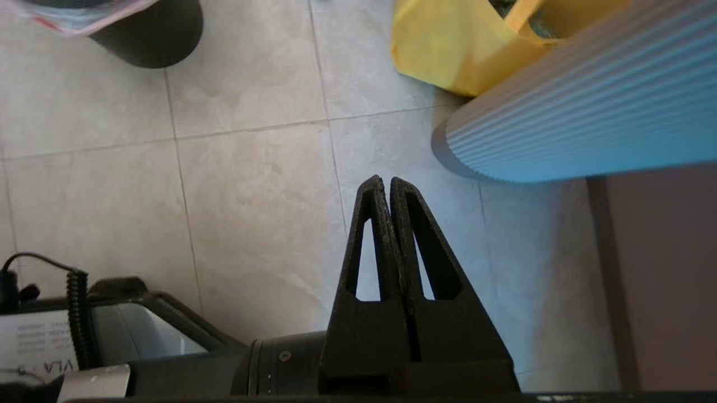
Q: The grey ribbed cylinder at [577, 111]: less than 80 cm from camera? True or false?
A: True.
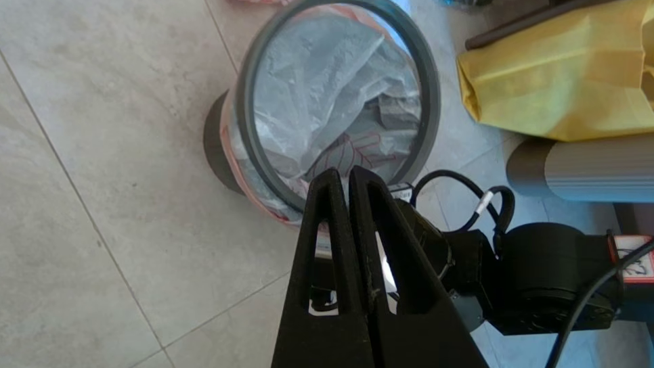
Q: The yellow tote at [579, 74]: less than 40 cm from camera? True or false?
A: False.
